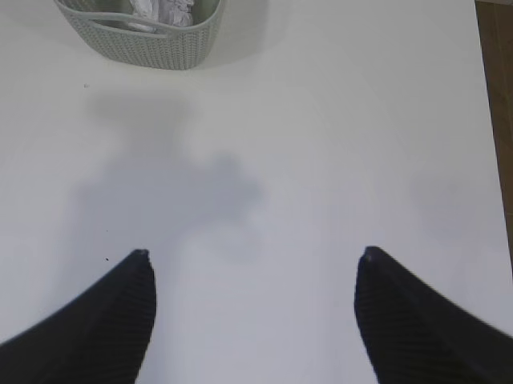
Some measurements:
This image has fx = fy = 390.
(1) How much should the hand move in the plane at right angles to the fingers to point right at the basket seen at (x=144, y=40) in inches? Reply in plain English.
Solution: That's 3.7 inches left and 1.5 inches up.
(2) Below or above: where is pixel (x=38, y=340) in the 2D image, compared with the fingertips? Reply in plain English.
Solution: In the 2D image, pixel (x=38, y=340) is below the fingertips.
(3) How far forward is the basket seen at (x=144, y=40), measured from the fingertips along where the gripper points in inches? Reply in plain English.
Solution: It's 11.0 inches.
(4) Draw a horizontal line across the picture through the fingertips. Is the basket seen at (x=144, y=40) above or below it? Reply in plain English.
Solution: The basket seen at (x=144, y=40) appears above the fingertips in the picture.
